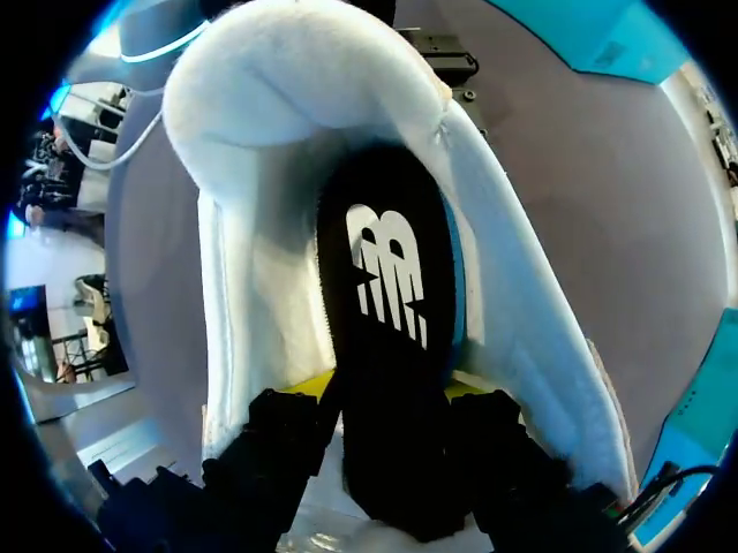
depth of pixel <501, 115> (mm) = 119
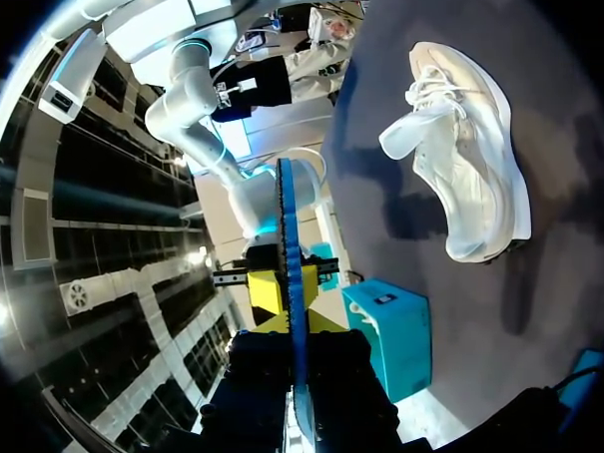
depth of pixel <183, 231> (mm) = 5065
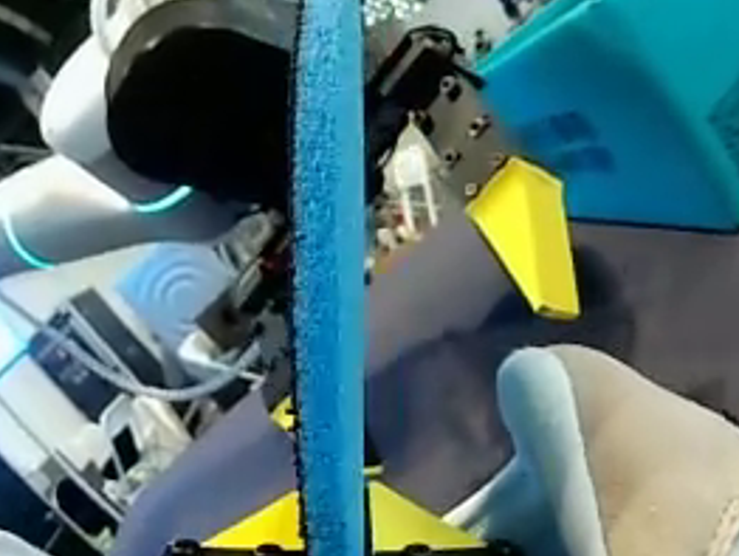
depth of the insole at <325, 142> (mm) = 75
